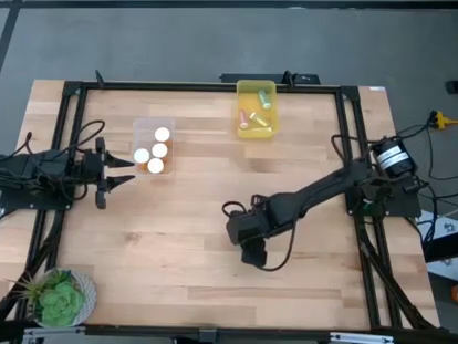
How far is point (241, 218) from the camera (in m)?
0.814
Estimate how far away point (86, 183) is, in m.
0.884
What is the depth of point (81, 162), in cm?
87.5
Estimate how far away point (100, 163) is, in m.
0.899
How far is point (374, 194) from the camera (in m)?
0.895
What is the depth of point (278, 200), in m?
0.766
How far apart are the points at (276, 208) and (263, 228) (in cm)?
5.7
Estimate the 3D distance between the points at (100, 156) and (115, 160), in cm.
4.1
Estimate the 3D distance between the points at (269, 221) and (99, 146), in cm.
46.3
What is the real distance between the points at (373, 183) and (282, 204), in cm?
18.5
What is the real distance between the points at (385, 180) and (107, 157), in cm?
63.2
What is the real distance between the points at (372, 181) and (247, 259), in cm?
36.5
